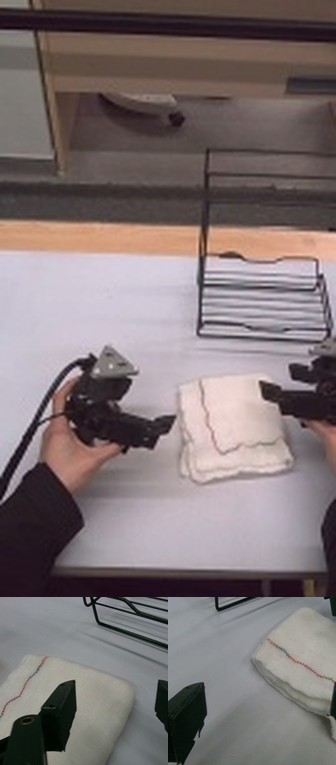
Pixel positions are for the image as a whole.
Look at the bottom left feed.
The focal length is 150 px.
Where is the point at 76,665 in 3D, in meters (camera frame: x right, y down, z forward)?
(-0.008, -0.017, 0.173)

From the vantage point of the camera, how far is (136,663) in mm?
163

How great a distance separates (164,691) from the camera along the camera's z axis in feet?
0.268

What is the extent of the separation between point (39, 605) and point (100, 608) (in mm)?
123

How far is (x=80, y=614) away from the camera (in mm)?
243

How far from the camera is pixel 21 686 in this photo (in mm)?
189

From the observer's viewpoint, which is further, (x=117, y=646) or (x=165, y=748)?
(x=117, y=646)

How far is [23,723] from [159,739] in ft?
0.340

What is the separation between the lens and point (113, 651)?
18.2 centimetres

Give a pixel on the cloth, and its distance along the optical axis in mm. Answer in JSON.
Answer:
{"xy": [8, 689], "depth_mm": 192}

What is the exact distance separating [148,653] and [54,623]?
157 mm

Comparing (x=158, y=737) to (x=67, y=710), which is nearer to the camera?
(x=67, y=710)

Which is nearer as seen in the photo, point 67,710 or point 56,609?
point 67,710

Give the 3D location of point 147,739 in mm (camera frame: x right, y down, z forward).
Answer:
(52, 48, 119)

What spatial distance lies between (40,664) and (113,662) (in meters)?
0.089

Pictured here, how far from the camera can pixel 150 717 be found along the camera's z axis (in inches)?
5.03

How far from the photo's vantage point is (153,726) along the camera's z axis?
0.404 ft

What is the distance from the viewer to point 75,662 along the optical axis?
18.8 centimetres
